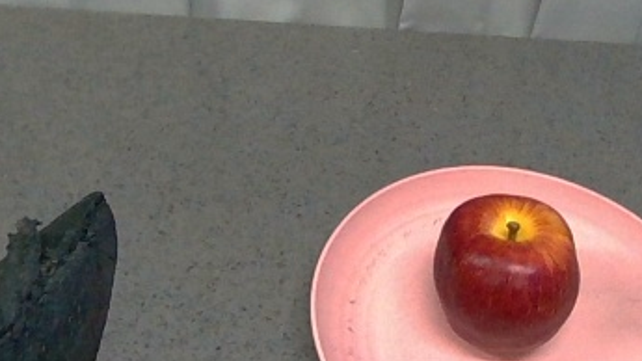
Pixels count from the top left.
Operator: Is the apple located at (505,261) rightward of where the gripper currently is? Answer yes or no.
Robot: Yes
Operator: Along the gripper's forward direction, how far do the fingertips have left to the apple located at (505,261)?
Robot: Close to 19.3 cm.
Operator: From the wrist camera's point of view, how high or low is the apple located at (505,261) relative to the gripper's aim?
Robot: A correction of 19.2 cm down.
